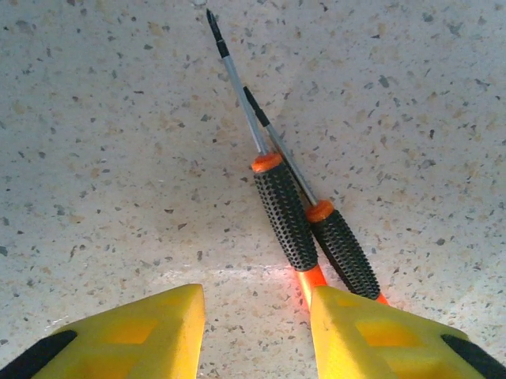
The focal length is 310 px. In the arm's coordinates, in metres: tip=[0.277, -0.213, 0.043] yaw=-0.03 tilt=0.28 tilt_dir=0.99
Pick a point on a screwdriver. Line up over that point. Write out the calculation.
Screwdriver: at (337, 242)
Going straight down, the gripper lands at: (245, 255)
Error right in the image ≈ 0.034 m
Error up in the image ≈ 0.009 m
Image right, in the arm's axes = (cos(yaw), sin(yaw)) = (cos(-0.03), sin(-0.03)) = (1.000, -0.030)
Image up, in the arm's axes = (-sin(yaw), cos(yaw)) = (0.030, 1.000)
Move = error right × image right + error up × image up = 0.034 × (1.000, -0.030) + 0.009 × (0.030, 1.000) = (0.034, 0.008) m
Goal = tip + move = (0.277, -0.213) + (0.034, 0.008) = (0.311, -0.205) m
Distance to move = √(0.034² + 0.008²) = 0.035 m
Lined up before moving (within 0.02 m)? 0.035 ≥ 0.02, so no
